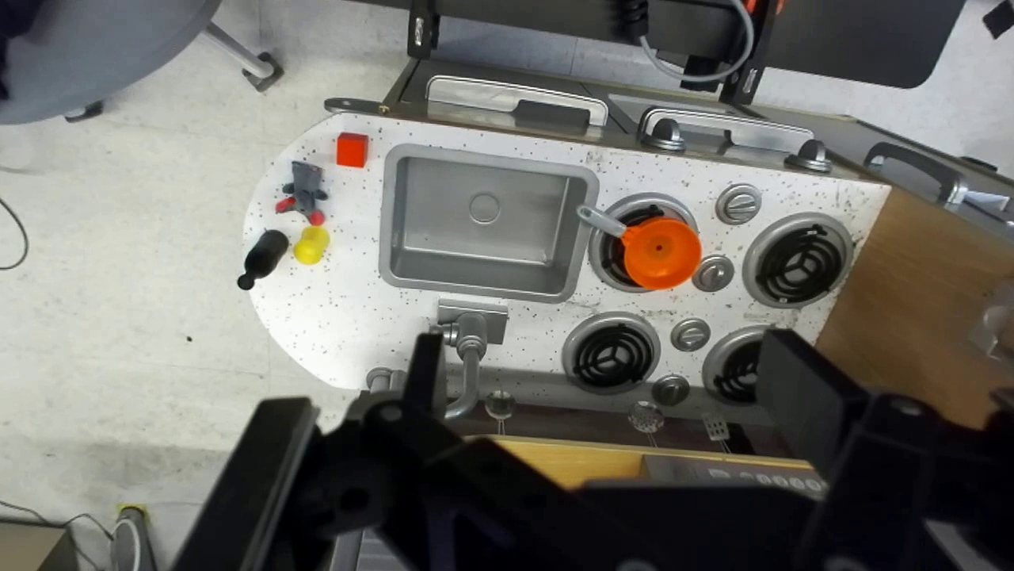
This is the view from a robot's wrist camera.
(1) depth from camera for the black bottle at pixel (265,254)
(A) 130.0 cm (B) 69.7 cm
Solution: (B)
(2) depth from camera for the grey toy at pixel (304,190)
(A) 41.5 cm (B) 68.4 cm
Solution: (B)
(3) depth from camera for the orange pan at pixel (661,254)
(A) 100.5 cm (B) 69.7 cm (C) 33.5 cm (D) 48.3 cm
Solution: (B)
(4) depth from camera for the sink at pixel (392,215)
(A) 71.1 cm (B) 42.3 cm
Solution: (A)
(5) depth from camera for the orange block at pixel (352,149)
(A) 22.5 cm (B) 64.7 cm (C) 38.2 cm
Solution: (B)
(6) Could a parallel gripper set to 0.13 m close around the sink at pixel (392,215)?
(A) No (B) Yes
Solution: (A)
